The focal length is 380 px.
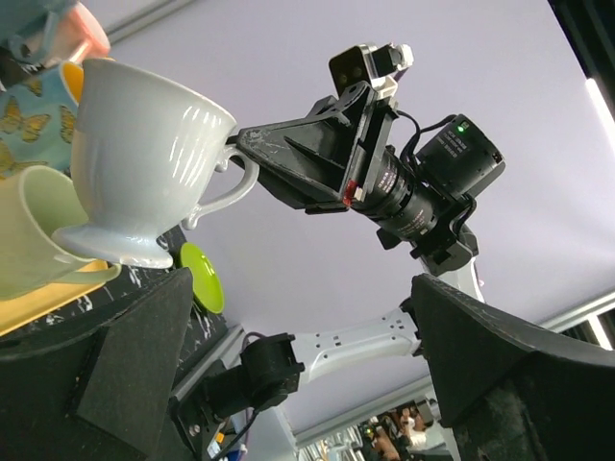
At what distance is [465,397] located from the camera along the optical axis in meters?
0.101

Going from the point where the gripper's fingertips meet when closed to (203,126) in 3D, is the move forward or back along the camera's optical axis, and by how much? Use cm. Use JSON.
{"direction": "forward", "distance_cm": 4.9}

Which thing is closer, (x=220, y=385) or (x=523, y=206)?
(x=220, y=385)

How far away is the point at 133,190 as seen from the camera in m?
0.191

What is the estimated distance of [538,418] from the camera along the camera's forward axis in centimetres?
7.0

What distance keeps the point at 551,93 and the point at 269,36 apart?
64.1 cm

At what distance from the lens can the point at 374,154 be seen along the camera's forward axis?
280 millimetres

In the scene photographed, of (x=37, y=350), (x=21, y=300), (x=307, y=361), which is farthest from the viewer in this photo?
(x=307, y=361)

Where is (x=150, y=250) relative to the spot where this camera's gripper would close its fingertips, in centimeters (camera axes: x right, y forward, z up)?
(-8.6, 5.9, 1.0)

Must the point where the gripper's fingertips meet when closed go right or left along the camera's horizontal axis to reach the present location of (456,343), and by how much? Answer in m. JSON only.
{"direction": "right", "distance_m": 0.044}

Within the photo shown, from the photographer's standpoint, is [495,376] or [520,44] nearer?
[495,376]

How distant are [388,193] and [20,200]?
0.895 feet

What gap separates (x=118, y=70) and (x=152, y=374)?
0.480 feet

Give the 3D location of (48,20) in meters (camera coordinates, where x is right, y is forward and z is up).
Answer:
(-0.331, 0.471, 0.271)

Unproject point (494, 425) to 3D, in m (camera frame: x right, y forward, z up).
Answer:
(0.043, 0.086, -0.045)

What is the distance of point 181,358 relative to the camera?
0.548 meters

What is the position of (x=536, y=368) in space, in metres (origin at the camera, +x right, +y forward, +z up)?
(0.044, 0.071, -0.026)

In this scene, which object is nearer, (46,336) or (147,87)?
(46,336)

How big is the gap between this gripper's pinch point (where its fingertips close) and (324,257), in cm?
70.8

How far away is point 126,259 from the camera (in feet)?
0.648

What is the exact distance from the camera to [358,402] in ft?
2.783

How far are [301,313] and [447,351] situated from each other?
765mm

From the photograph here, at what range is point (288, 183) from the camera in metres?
0.278

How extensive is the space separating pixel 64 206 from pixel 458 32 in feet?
2.800

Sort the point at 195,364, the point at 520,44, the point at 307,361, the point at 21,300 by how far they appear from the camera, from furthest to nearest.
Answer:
the point at 520,44 → the point at 195,364 → the point at 307,361 → the point at 21,300

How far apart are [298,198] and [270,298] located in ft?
1.992

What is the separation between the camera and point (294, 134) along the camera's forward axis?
260mm
